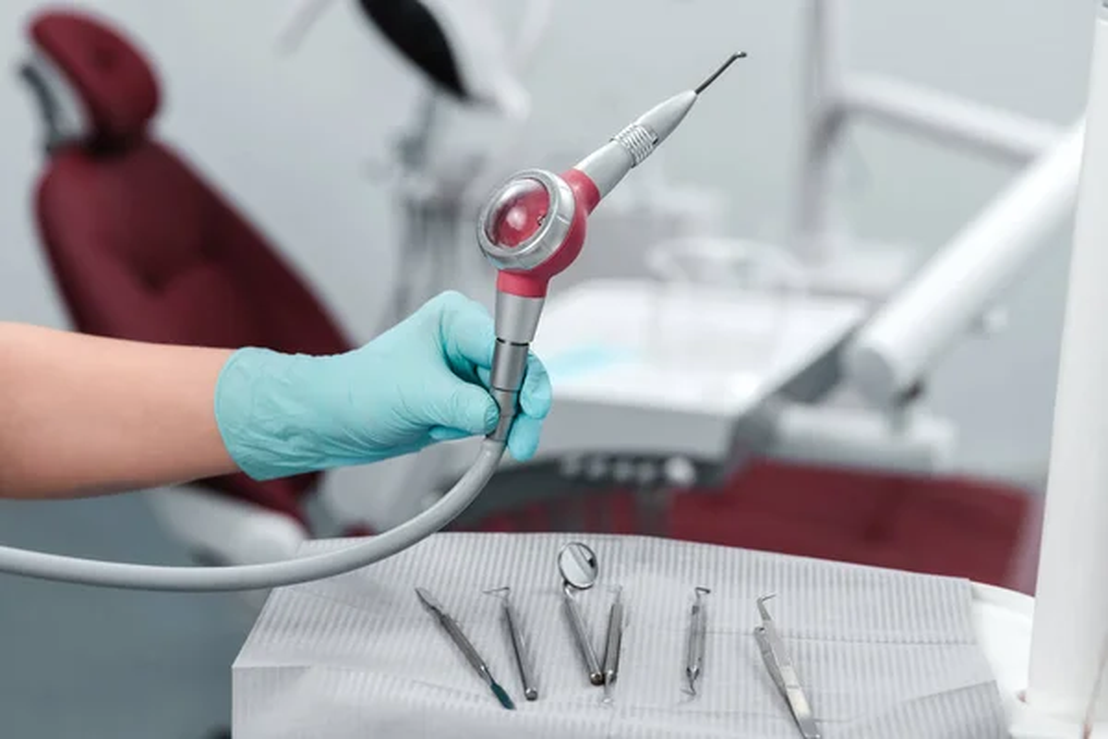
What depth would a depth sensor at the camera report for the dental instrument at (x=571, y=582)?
40.8 inches
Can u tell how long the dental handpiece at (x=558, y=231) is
8.7 inches
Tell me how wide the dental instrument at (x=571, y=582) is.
0.8 inches
